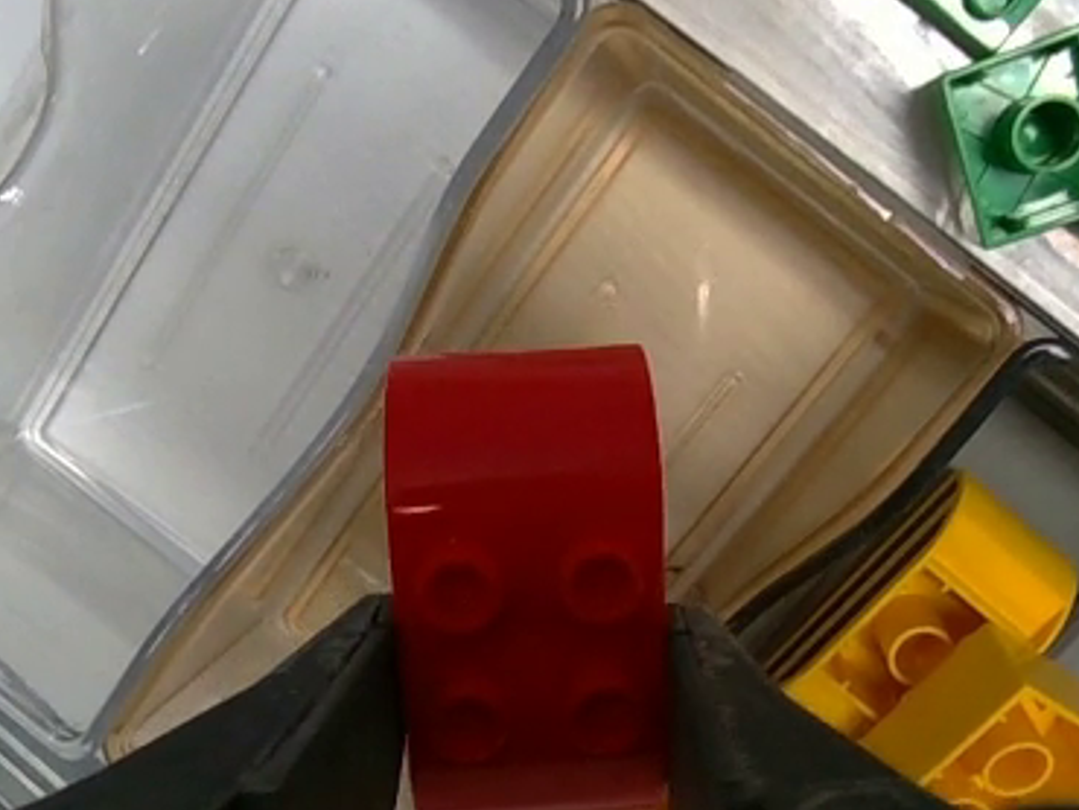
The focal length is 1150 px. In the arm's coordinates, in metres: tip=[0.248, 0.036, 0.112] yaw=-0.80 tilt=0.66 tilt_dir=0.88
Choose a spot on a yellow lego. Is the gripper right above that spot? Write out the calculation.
Yellow lego: at (1001, 729)
Spot straight below the gripper: (534, 629)
Error right in the image ≈ 0.076 m
Error up in the image ≈ -0.035 m
Image right, in the arm's axes = (cos(yaw), sin(yaw)) = (cos(-0.80), sin(-0.80)) = (0.697, -0.717)
Image up, in the arm's axes = (-sin(yaw), cos(yaw)) = (0.717, 0.697)
Move = error right · image right + error up · image up = 0.076 · (0.697, -0.717) + (-0.035) · (0.717, 0.697) = (0.028, -0.079) m
Target = tip + move = (0.248, 0.036) + (0.028, -0.079) = (0.276, -0.043) m
Length of the move = √(0.028² + (-0.079)²) = 0.084 m
Lined up (within 0.02 m)? 0.084 ≥ 0.02, so no
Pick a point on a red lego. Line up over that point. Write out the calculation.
Red lego: at (523, 458)
Spot straight below the gripper: (534, 629)
Error right in the image ≈ 0.000 m
Error up in the image ≈ 0.025 m
Image right, in the arm's axes = (cos(yaw), sin(yaw)) = (cos(-0.80), sin(-0.80)) = (0.697, -0.717)
Image up, in the arm's axes = (-sin(yaw), cos(yaw)) = (0.717, 0.697)
Move = error right · image right + error up · image up = 0.000 · (0.697, -0.717) + 0.025 · (0.717, 0.697) = (0.018, 0.017) m
Target = tip + move = (0.248, 0.036) + (0.018, 0.017) = (0.266, 0.053) m
Length of the move = √(0.018² + 0.017²) = 0.025 m
Lined up to begin with (within 0.02 m)? 0.025 ≥ 0.02, so no
